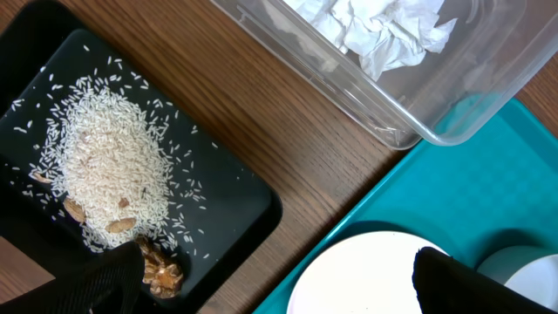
### How far apart are the fingertips and the white dish at (355, 282)? Tell me briefly.
9.2 in away.

### gripper to the black tray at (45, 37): go left or go right? Tell me briefly.
Looks like left.

### Identify whether the end effector should move up or down in the wrist image to point at the black tray. Answer in a sentence.
Camera frame says up.

### Can you tell how far the black tray is from the camera? Tell me briefly.
Estimated at 9.9 in.

